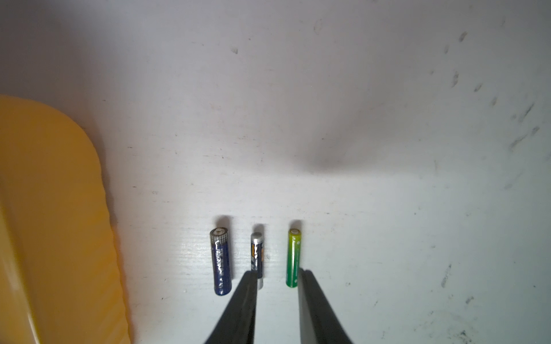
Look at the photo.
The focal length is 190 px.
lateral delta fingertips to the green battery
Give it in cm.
Right 1.4 centimetres
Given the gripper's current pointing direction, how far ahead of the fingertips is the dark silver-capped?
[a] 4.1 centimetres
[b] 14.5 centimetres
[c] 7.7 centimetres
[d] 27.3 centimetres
[a] 4.1 centimetres
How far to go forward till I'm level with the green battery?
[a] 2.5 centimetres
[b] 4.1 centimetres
[b] 4.1 centimetres
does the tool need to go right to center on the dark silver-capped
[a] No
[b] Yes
[a] No
